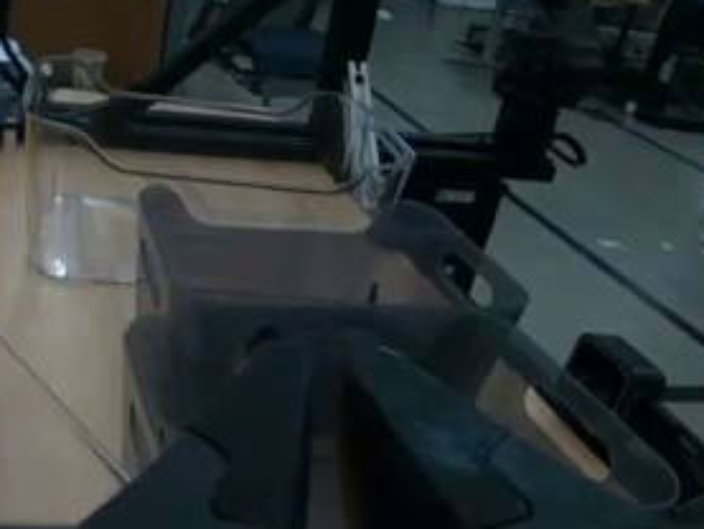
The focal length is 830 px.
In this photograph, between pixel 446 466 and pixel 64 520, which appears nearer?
pixel 446 466

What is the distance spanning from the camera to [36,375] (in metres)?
0.431

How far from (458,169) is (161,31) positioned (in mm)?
1721

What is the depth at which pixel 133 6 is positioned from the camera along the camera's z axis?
7.493 ft

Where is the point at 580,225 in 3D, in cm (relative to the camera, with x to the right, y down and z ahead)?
(84.6, -15.2, 321.1)

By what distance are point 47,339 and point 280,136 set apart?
410 mm

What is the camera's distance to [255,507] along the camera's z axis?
0.205 ft

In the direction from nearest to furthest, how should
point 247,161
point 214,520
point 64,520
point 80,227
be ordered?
1. point 214,520
2. point 64,520
3. point 80,227
4. point 247,161

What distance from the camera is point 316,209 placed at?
72.3 cm

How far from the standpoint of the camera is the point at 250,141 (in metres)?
0.801

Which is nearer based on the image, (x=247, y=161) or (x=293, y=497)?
(x=293, y=497)

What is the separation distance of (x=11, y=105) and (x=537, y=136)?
0.532 meters

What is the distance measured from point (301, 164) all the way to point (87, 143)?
8.23 inches

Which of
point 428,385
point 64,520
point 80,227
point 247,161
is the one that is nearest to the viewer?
point 428,385

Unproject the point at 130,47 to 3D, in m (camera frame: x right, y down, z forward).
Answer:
(-0.647, -0.633, 2.318)

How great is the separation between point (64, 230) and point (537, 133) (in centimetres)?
51.9

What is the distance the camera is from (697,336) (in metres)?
2.580

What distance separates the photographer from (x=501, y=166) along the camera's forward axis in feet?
2.920

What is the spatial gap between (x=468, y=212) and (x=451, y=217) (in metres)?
0.020

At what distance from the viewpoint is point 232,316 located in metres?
0.370

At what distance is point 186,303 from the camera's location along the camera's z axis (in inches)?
14.64

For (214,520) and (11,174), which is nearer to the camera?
(214,520)

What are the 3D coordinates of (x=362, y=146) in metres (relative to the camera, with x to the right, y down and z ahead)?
(0.007, -0.111, 0.771)
